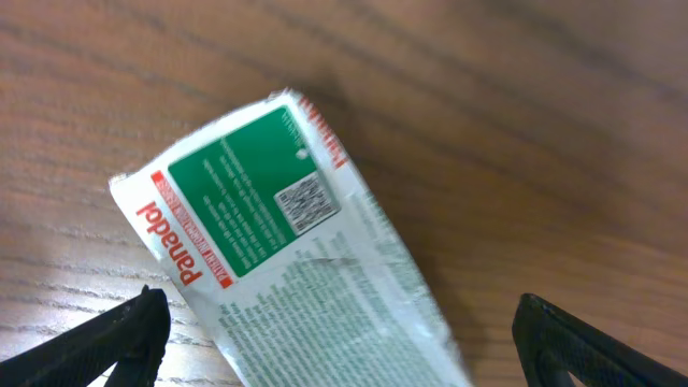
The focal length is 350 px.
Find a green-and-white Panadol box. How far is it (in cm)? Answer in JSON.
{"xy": [256, 216], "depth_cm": 9.1}
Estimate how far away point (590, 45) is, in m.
0.128
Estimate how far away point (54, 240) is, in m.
0.109
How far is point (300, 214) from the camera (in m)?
0.095
